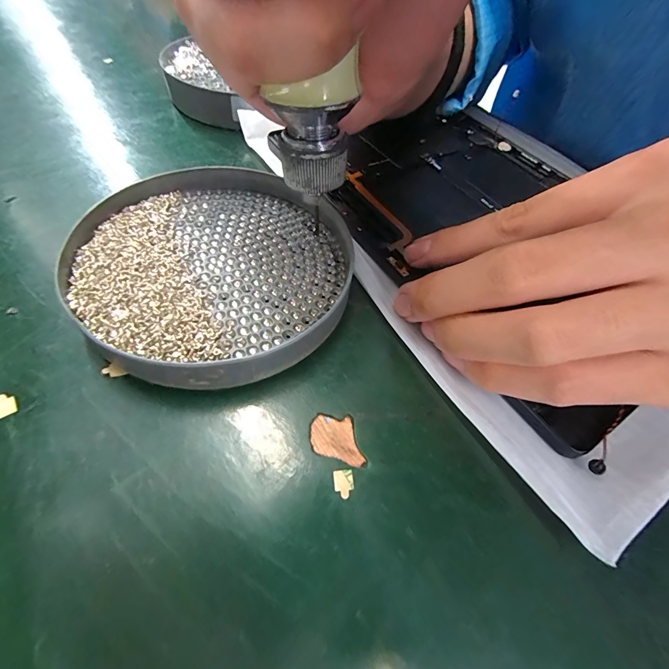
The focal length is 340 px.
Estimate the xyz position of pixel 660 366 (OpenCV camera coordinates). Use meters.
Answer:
(0.095, 0.009, 0.100)

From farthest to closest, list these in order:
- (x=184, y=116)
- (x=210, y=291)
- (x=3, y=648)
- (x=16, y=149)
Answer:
(x=184, y=116)
(x=16, y=149)
(x=210, y=291)
(x=3, y=648)

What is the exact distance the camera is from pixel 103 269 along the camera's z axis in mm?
138

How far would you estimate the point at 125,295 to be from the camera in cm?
13.2

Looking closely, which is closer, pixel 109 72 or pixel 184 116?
pixel 184 116

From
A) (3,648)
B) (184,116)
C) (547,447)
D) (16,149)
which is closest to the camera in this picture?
(3,648)

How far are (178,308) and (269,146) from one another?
0.144 metres

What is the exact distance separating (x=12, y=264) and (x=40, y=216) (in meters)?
0.034

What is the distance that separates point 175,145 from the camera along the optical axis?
218 millimetres

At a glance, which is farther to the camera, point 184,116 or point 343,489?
point 184,116

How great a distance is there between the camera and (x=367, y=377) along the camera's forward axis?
134mm

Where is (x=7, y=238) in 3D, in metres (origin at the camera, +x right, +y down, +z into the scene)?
(-0.151, -0.044, 0.159)

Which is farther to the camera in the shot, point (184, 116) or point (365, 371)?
point (184, 116)

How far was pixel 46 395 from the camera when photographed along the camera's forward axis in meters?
0.120

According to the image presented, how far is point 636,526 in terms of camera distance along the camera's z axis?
0.342 ft

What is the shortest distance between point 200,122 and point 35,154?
98 millimetres

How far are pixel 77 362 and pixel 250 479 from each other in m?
0.079

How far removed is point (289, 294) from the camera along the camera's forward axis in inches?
5.76

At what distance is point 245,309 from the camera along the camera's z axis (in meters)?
0.140

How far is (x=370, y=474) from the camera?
115 mm

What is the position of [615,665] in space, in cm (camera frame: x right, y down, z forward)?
(7.6, 8.9, 9.3)

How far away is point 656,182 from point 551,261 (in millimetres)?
43
